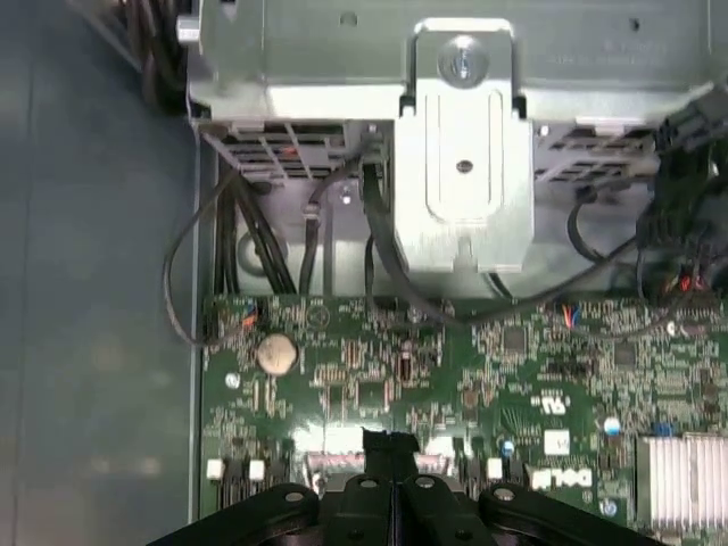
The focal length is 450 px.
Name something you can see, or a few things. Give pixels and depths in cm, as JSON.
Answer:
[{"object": "metal drive cage", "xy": [463, 149], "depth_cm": 15.7}]

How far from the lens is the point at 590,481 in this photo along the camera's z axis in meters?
0.23

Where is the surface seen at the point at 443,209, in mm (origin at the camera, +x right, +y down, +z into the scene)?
(28, -24, 156)

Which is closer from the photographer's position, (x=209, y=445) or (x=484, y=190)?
(x=484, y=190)

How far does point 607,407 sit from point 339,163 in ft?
0.61

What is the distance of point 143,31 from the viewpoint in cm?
14.6

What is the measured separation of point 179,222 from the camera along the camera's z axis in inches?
8.30

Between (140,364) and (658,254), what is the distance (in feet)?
0.87

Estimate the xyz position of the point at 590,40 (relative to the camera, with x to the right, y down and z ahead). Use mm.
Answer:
(82, -85, 159)

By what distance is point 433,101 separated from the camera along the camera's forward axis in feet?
0.52

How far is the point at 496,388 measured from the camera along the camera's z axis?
0.772 ft

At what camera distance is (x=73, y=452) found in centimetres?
13.5

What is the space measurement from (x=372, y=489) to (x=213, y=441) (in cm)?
15.5

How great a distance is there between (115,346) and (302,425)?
0.356 ft

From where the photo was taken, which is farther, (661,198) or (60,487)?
(661,198)

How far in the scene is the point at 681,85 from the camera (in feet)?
0.52

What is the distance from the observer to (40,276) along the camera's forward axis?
0.12m
